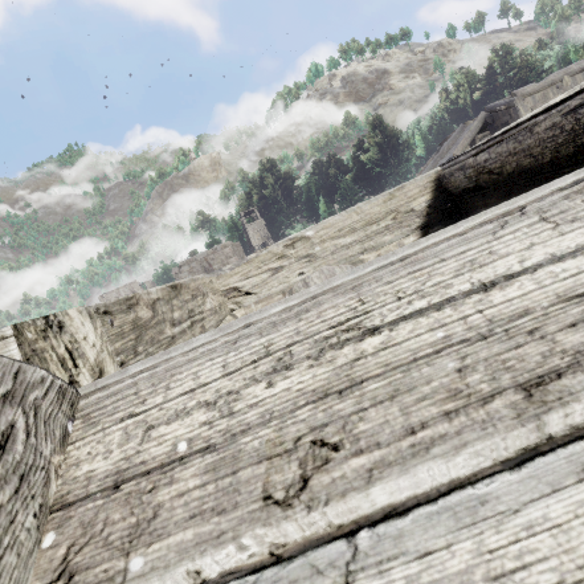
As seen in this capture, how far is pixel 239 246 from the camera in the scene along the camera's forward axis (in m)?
36.4

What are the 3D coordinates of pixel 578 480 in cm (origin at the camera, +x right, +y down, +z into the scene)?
(39, 26, 56)

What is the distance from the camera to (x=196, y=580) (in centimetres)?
67

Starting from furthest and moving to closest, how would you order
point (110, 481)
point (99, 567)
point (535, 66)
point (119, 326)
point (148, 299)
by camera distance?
1. point (535, 66)
2. point (148, 299)
3. point (119, 326)
4. point (110, 481)
5. point (99, 567)

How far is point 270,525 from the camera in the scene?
2.25 ft

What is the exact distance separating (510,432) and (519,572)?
0.63 feet

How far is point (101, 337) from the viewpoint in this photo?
5.09 ft

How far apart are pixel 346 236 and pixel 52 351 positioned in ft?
8.61

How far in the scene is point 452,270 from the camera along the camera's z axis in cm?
97

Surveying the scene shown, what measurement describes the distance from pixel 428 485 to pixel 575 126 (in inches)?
71.0

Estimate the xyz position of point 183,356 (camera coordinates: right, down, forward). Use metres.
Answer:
(-0.28, 0.17, 1.11)

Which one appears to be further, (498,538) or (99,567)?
(99,567)

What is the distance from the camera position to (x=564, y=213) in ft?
3.19

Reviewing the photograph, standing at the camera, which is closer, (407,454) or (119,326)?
(407,454)

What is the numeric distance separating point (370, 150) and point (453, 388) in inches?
2608

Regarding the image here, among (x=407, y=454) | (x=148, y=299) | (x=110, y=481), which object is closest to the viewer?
(x=407, y=454)

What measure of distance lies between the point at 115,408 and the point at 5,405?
8.8 inches

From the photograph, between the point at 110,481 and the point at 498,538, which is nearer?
the point at 498,538

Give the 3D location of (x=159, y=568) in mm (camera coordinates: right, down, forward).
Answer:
(-215, 452, 705)

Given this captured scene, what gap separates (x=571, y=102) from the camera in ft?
5.77

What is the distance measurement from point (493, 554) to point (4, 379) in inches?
40.7

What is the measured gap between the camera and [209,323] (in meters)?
2.92

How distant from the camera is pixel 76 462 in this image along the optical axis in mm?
968
